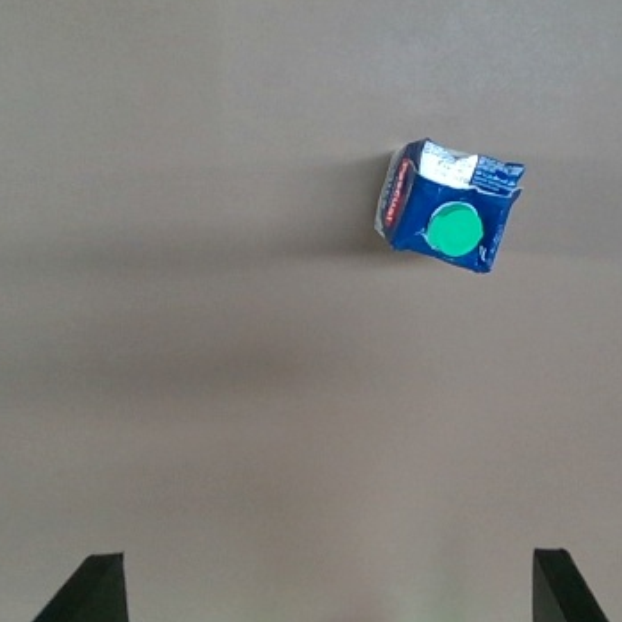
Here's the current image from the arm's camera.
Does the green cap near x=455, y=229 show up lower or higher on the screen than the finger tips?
higher
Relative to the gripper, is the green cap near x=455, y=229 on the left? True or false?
false
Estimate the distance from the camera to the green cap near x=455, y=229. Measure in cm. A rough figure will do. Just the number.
42
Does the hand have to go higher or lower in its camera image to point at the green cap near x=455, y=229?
up
